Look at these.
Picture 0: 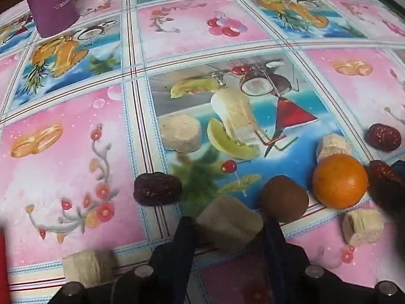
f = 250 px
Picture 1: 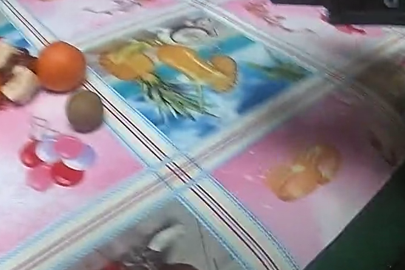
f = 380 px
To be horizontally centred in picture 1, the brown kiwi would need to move right.
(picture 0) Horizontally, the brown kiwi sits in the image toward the right.
